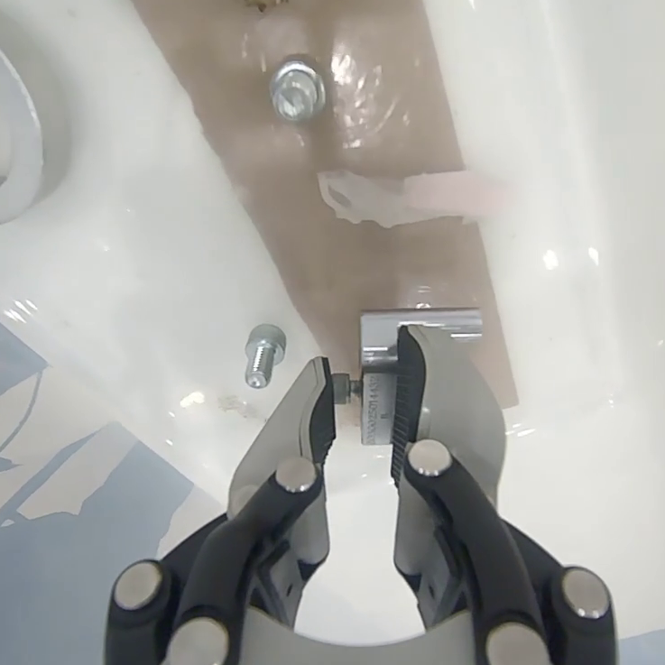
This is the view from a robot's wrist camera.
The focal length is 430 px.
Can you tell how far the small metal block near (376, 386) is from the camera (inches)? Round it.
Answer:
Roughly 5 inches
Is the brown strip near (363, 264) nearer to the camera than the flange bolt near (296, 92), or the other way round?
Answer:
The flange bolt
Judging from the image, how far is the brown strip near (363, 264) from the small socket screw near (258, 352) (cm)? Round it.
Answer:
Roughly 4 centimetres
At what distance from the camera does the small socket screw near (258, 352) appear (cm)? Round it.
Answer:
Roughly 14 centimetres
